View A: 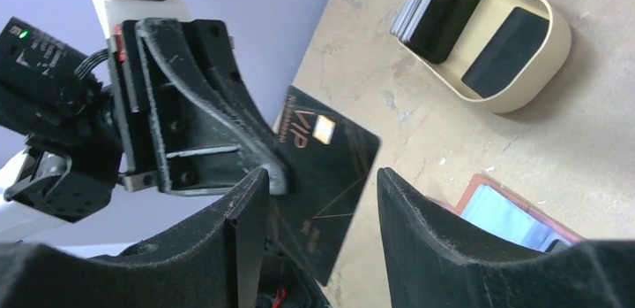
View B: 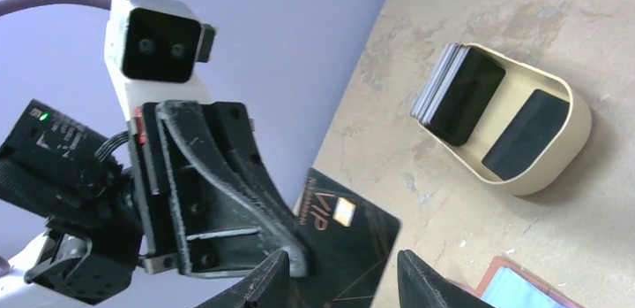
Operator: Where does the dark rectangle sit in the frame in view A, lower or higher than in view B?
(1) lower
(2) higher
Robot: 2
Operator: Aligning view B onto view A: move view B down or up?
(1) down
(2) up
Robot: 2
